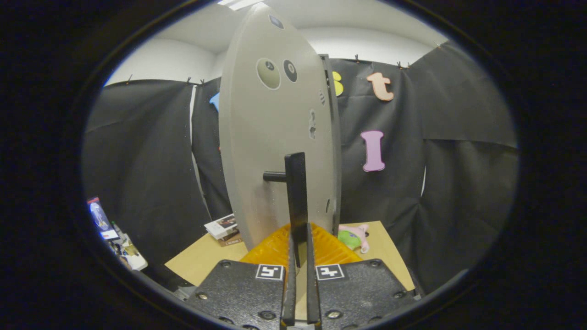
wooden table (x, y) ... (202, 259)
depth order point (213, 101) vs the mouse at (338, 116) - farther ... not in view
